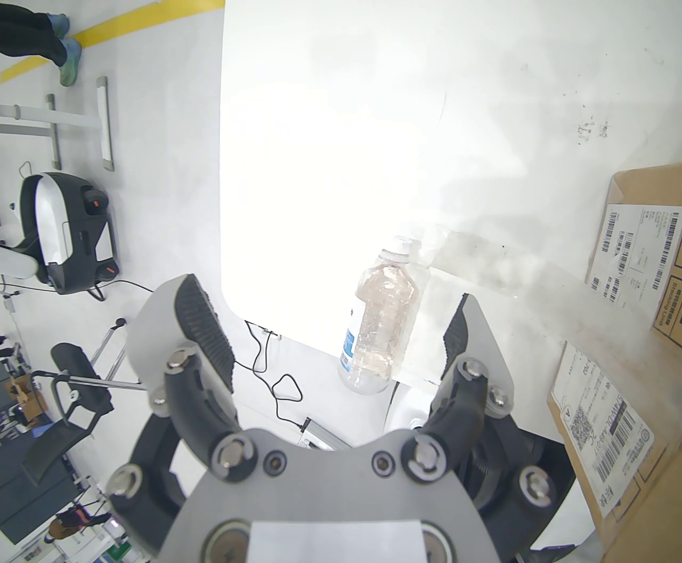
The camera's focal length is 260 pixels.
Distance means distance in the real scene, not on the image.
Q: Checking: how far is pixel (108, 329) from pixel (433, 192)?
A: 94.0 in
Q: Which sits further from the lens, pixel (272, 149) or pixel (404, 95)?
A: Pixel (272, 149)
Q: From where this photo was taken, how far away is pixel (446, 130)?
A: 9.4 in
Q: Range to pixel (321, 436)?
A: 47.9 in
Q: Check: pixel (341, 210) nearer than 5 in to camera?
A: No
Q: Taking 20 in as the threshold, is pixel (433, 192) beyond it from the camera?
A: No
